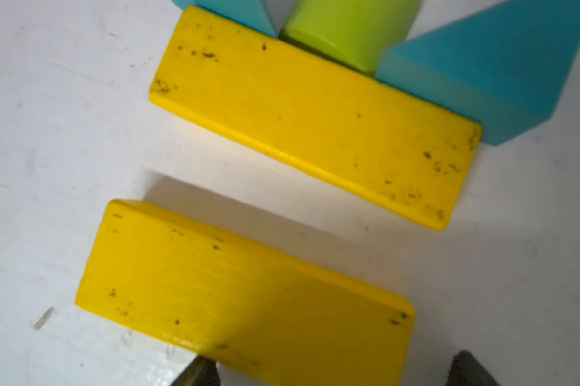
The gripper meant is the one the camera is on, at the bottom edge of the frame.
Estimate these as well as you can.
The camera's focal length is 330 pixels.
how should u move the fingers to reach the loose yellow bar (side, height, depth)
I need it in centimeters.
Left by 2.5 centimeters, up by 2.2 centimeters, forward by 0.4 centimeters

